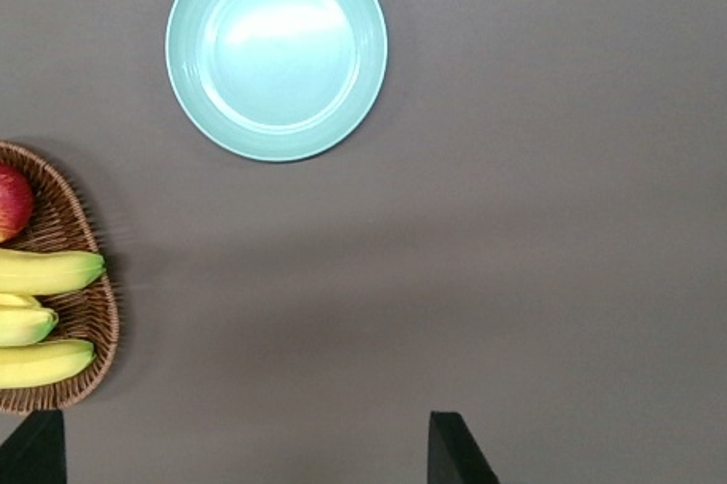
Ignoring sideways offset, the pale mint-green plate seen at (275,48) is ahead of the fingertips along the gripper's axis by 41.1cm.
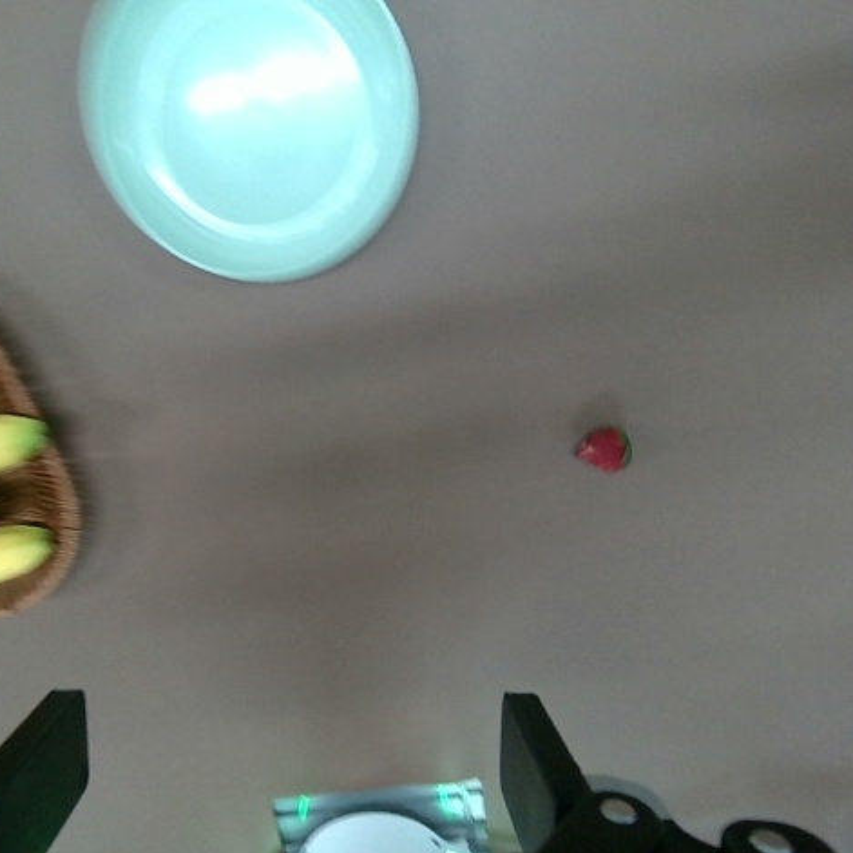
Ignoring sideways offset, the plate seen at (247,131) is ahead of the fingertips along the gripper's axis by 29.9cm.
